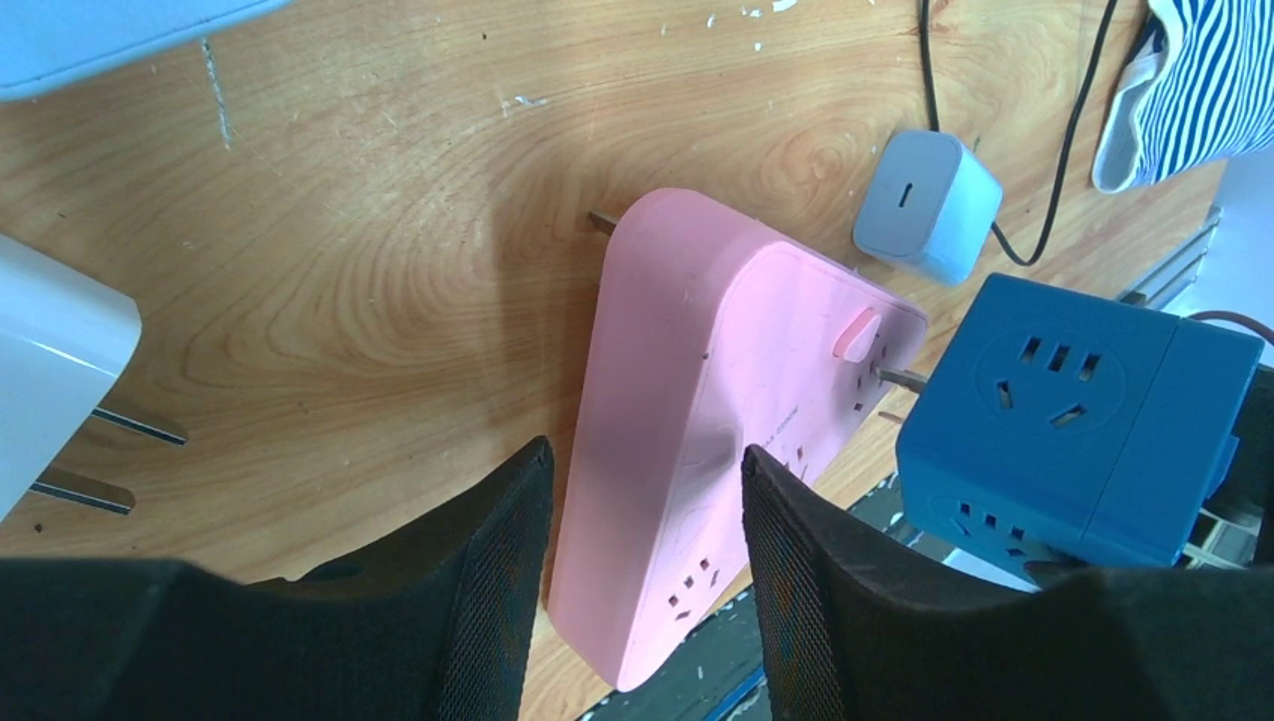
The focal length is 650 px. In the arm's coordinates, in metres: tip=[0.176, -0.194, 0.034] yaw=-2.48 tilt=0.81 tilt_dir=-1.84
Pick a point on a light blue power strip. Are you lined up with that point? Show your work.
Light blue power strip: pixel (68, 38)
Spot straight below the gripper: (645, 447)
Gap right in the image ≈ -0.081 m
Gap up in the image ≈ 0.082 m
Image right, in the arm's axes = (cos(yaw), sin(yaw)) = (cos(-2.48), sin(-2.48)) = (-0.789, -0.614)
Image up, in the arm's axes = (-sin(yaw), cos(yaw)) = (0.614, -0.789)
Move = gap right * image right + gap up * image up = -0.081 * (-0.789, -0.614) + 0.082 * (0.614, -0.789) = (0.114, -0.015) m
Target = tip + move = (0.176, -0.194) + (0.114, -0.015) = (0.290, -0.209) m
Distance to move = sqrt(0.114^2 + (-0.015)^2) = 0.115 m
Lined up (within 0.02 m)? 0.115 >= 0.02, so no
